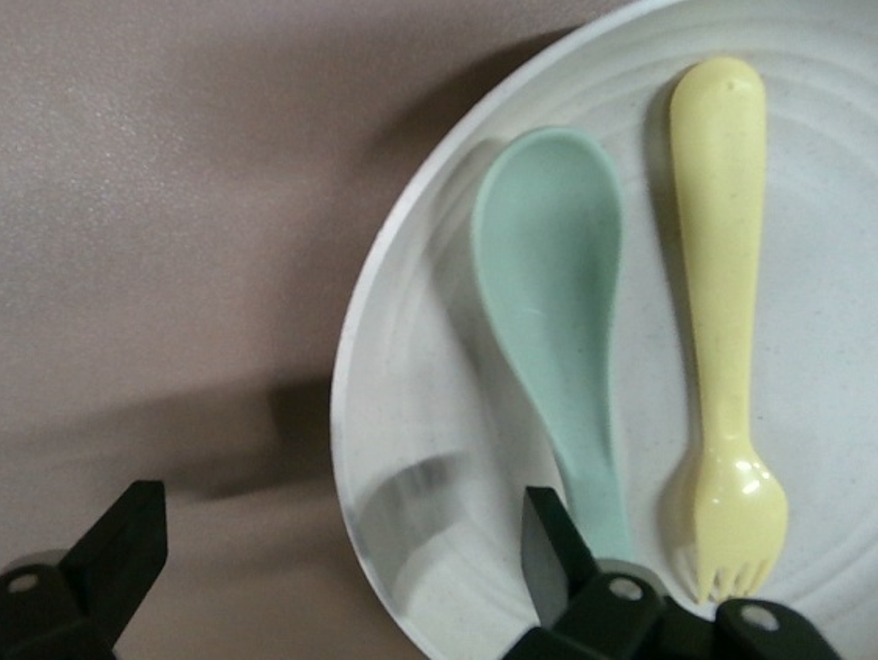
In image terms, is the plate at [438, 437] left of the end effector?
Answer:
No.
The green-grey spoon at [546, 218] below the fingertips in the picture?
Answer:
No.
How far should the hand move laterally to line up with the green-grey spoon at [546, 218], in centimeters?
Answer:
5 right
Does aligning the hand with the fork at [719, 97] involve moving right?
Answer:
Yes.
